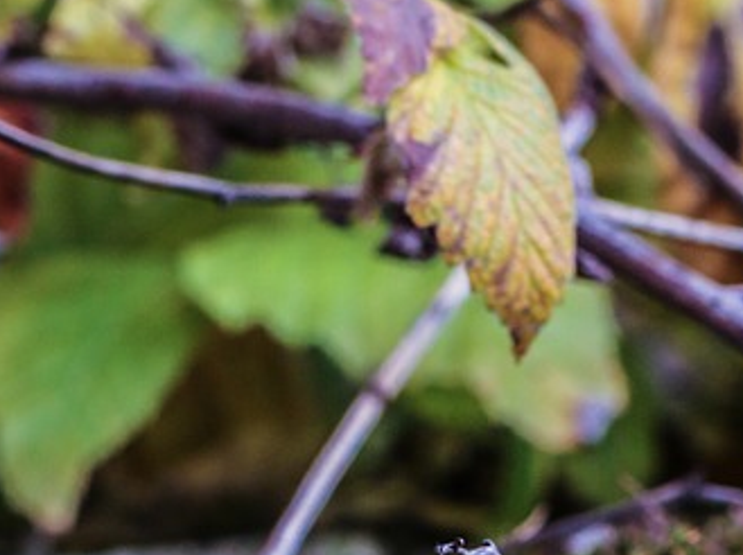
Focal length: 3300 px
**Question:** How far away does the autumn leaf located at (468,145) sit from the point where this was shot?
**Answer:** 49.8 centimetres.

**Question:** Tell me the distance from the viewpoint to the branch located at (335,470).
**Answer:** 58.2 centimetres.

**Question:** From where this photo was taken, how far away is the green leaf located at (378,314)?
**Answer:** 62.9 centimetres.

